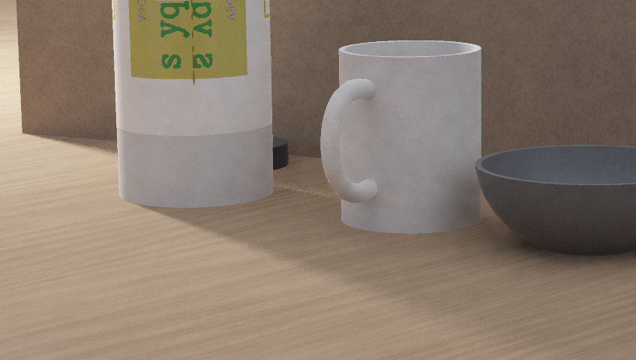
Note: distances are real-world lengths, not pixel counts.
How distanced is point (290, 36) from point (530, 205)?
13.18 inches

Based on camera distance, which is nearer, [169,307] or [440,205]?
[169,307]

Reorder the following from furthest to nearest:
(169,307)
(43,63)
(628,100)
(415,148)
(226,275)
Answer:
(43,63) → (628,100) → (415,148) → (226,275) → (169,307)

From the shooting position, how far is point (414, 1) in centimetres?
116.5

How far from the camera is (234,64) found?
106.0 centimetres

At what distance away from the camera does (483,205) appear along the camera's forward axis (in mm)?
1061

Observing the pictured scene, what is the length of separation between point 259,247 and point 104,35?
36.0 cm

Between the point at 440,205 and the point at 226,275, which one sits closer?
the point at 226,275

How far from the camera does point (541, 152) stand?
1.002 meters

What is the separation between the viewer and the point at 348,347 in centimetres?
78.2

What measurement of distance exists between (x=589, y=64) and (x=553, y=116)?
38 millimetres

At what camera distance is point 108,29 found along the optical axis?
128.0cm

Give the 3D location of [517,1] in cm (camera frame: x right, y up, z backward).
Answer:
(11.6, 10.4, -113.1)

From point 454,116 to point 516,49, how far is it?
16.2 centimetres

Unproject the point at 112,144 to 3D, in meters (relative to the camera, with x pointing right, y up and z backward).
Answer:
(-0.135, 0.023, -1.279)

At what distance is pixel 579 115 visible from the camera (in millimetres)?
1124

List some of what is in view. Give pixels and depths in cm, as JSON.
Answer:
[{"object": "bowl", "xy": [562, 205], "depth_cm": 90.6}]

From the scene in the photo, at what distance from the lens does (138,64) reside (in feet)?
3.486
